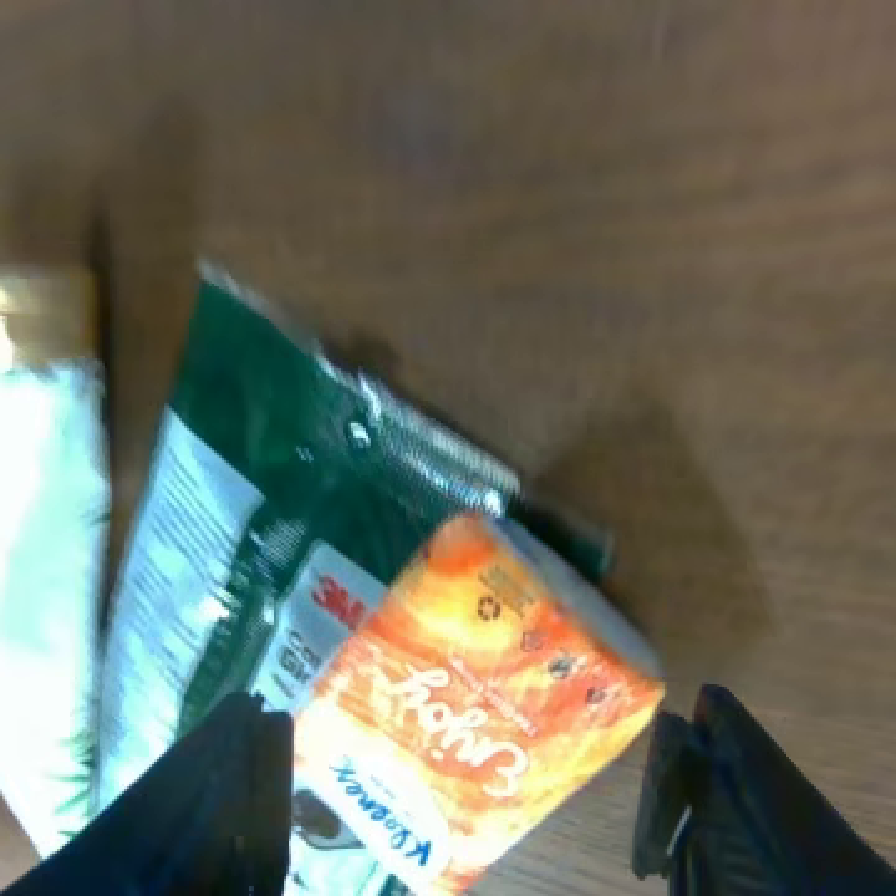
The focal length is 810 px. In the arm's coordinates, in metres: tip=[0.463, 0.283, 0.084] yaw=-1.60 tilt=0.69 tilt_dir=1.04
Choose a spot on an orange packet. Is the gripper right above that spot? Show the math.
Orange packet: pixel (486, 693)
Where the gripper would land: (669, 578)
Offset right in the image ≈ -0.024 m
Offset up in the image ≈ -0.020 m
Image right, in the arm's axes = (cos(yaw), sin(yaw)) = (cos(-1.60), sin(-1.60)) = (-0.029, -1.000)
Image up, in the arm's axes = (-sin(yaw), cos(yaw)) = (1.000, -0.029)
Move = offset right × image right + offset up × image up = -0.024 × (-0.029, -1.000) + (-0.020) × (1.000, -0.029) = (-0.019, 0.025) m
Goal = tip + move = (0.463, 0.283) + (-0.019, 0.025) = (0.444, 0.308) m
Distance to move = √((-0.019)² + 0.025²) = 0.031 m
Lined up (within 0.02 m)? 0.031 ≥ 0.02, so no
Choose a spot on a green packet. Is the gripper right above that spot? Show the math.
Green packet: pixel (309, 474)
Where the gripper would land: (669, 578)
Offset right in the image ≈ -0.093 m
Offset up in the image ≈ 0.014 m
Image right, in the arm's axes = (cos(yaw), sin(yaw)) = (cos(-1.60), sin(-1.60)) = (-0.029, -1.000)
Image up, in the arm's axes = (-sin(yaw), cos(yaw)) = (1.000, -0.029)
Move = offset right × image right + offset up × image up = -0.093 × (-0.029, -1.000) + 0.014 × (1.000, -0.029) = (0.017, 0.093) m
Goal = tip + move = (0.463, 0.283) + (0.017, 0.093) = (0.480, 0.376) m
Distance to move = √(0.017² + 0.093²) = 0.095 m
Lined up (within 0.02 m)? 0.095 ≥ 0.02, so no
